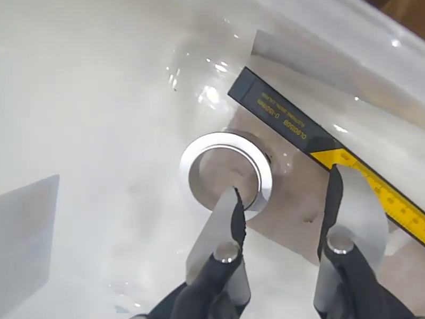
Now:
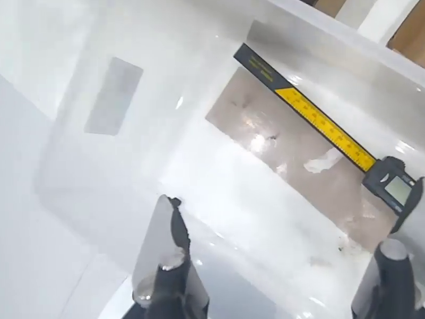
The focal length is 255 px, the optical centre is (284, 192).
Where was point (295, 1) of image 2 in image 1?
out of view
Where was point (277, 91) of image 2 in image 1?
[315, 155]
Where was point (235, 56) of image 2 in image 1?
[231, 93]
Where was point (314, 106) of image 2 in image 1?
[377, 178]
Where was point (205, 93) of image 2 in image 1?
[183, 156]
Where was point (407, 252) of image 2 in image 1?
moved
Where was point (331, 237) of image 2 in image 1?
out of view
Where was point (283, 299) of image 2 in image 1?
out of view
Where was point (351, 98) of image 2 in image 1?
out of view
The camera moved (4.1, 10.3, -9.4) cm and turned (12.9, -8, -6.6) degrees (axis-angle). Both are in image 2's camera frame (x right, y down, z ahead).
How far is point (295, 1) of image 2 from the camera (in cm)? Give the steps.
In image 1: out of view, so can't triangulate
Depth by eye ~ 13.2 cm
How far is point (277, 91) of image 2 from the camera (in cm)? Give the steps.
In image 1: (315, 155)
Lens distortion: small
Corrected for the turn = (315, 155) rotated by (-12.9, 8, 6.6) degrees = (353, 218)
Shift in y = 218 - 91 = 127 px
Pixels from centre = 218 - 192 = 26 px
Depth = (focal length * move down - pixels from centre * move ahead) / shift = (255 * 10.3 - 26 * (-9.4)) / 127 = (2626.5 - (-244.4)) / 127 = 2870.9 / 127 = 22.6 cm
